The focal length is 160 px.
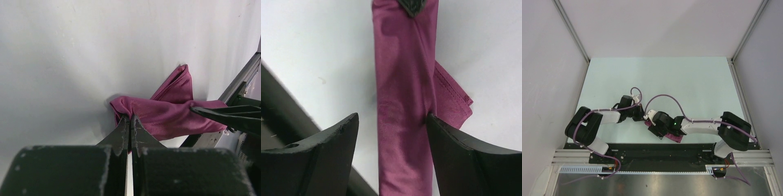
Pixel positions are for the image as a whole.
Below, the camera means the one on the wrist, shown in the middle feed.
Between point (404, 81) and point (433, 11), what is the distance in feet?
0.216

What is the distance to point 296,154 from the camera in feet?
0.185

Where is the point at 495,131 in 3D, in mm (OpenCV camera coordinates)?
(127, 43, 193)

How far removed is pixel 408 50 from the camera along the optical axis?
5.60 inches

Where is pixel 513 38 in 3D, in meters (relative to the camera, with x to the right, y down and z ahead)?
(0.127, -0.060, 0.166)

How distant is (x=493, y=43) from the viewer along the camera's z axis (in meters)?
0.166

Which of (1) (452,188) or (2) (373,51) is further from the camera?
(2) (373,51)

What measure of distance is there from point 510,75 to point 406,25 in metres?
0.131

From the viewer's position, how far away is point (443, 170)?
0.100m

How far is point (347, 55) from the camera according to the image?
0.157 m

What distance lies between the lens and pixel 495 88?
0.587 feet

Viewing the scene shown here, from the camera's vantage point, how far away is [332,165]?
0.289ft

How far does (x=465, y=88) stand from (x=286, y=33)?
0.187m

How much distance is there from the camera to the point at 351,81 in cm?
16.4

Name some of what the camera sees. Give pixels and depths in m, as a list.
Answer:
- dark bar (285, 122): 0.175 m
- maroon napkin (403, 102): 0.150 m

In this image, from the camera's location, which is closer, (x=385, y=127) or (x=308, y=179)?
(x=308, y=179)

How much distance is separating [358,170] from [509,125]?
191 millimetres

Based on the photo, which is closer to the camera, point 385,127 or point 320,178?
point 320,178
